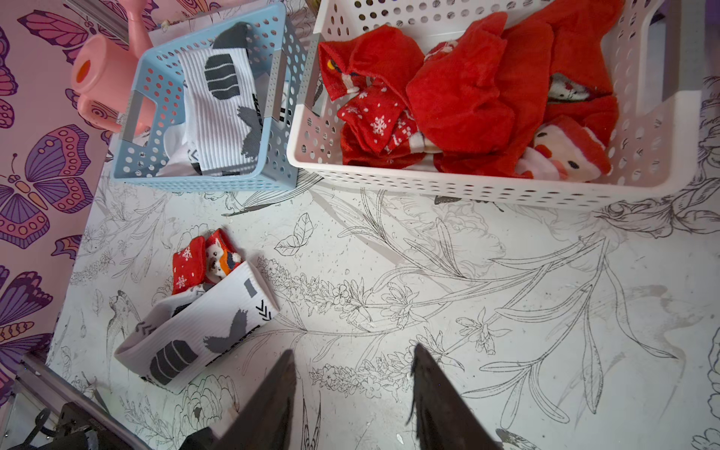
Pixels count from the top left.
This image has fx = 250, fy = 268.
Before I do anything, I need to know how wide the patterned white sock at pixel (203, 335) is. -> 10.2 cm
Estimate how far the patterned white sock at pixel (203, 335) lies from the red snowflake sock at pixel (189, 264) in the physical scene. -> 9.8 cm
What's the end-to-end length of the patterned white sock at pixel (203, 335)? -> 20.6 cm
